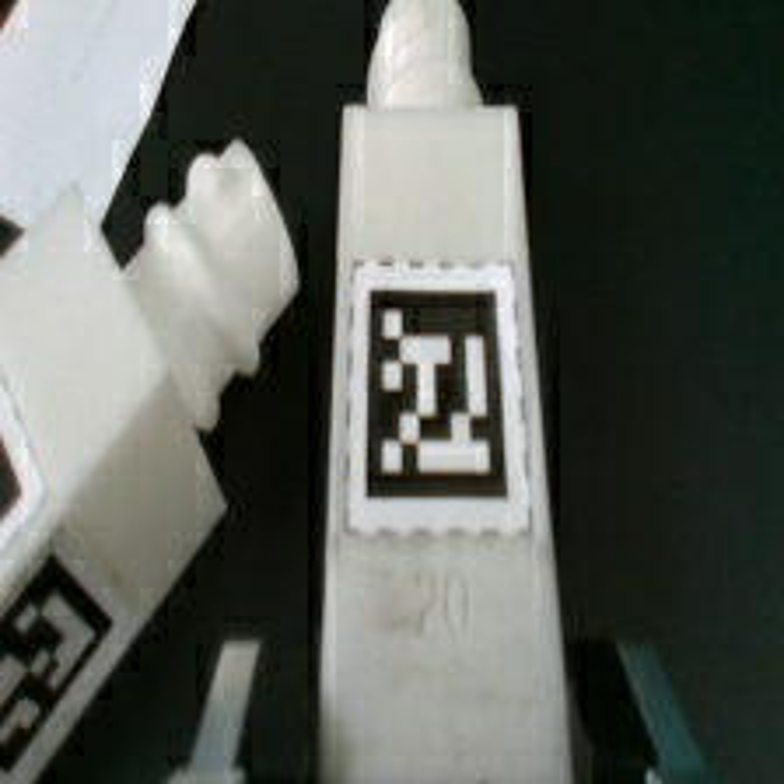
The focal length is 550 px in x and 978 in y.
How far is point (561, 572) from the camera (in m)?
0.104
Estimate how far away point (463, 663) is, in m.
0.070
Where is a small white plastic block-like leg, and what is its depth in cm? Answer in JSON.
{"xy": [442, 656], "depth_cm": 7.1}
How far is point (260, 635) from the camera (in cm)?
10.2
